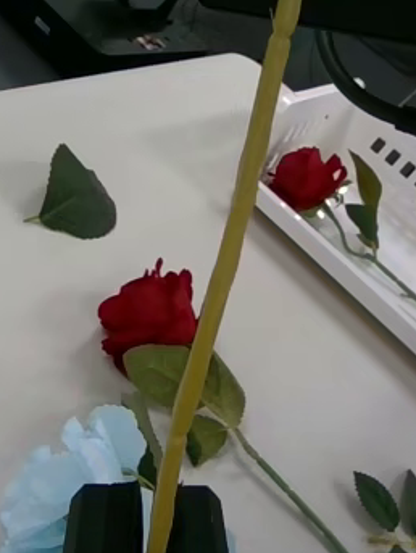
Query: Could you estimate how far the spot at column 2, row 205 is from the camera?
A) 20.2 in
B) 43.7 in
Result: A)
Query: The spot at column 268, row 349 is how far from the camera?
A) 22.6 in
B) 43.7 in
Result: A)
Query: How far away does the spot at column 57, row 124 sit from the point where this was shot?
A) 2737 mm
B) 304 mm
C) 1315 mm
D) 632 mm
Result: D)
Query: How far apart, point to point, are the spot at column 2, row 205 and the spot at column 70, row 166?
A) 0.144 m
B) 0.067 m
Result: B)
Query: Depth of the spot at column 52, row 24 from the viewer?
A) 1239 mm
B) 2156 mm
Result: B)
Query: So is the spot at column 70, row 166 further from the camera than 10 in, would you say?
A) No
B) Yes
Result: B)
